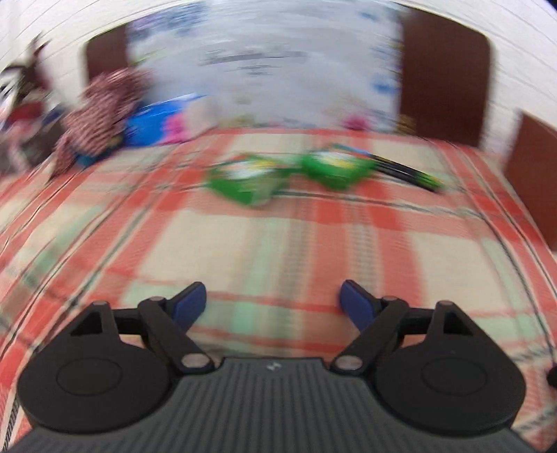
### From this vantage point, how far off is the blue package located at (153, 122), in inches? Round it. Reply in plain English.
The blue package located at (153, 122) sits 14 in from the camera.

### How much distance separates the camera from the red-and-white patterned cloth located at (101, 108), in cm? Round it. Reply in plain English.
The z-distance from the camera to the red-and-white patterned cloth located at (101, 108) is 32 cm.

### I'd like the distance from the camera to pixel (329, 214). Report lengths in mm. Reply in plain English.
Pixel (329, 214) sits 220 mm from the camera.

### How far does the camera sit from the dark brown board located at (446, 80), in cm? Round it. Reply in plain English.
Looking through the camera, the dark brown board located at (446, 80) is about 33 cm away.

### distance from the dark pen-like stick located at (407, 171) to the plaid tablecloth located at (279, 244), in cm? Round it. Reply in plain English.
The distance of the dark pen-like stick located at (407, 171) from the plaid tablecloth located at (279, 244) is about 18 cm.

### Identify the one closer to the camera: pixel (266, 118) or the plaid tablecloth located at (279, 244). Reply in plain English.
Of pixel (266, 118) and the plaid tablecloth located at (279, 244), the one in front from the camera's view is the plaid tablecloth located at (279, 244).

